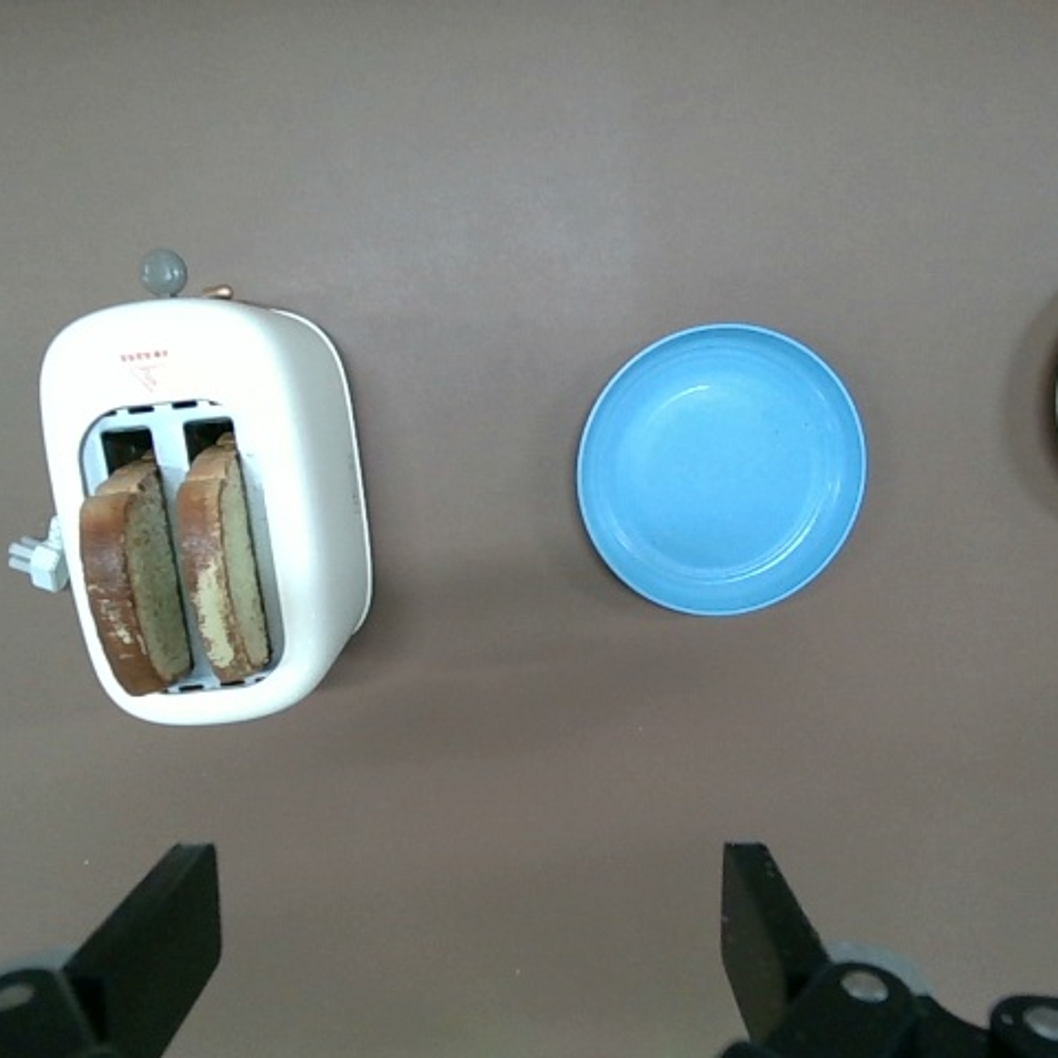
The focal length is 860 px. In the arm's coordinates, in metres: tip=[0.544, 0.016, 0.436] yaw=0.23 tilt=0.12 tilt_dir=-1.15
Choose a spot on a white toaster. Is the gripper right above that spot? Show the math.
White toaster: at (311, 441)
Spot straight below the gripper: (498, 496)
Gap right in the image ≈ -0.095 m
Gap up in the image ≈ 0.053 m
Image right, in the arm's axes = (cos(yaw), sin(yaw)) = (cos(0.23), sin(0.23)) = (0.974, 0.228)
Image up, in the arm's axes = (-sin(yaw), cos(yaw)) = (-0.228, 0.974)
Move = gap right · image right + gap up · image up = -0.095 · (0.974, 0.228) + 0.053 · (-0.228, 0.974) = (-0.105, 0.030) m
Target = tip + move = (0.544, 0.016) + (-0.105, 0.030) = (0.439, 0.046) m
Distance to move = √((-0.105)² + 0.030²) = 0.109 m
Lined up (within 0.02 m)? 0.109 ≥ 0.02, so no
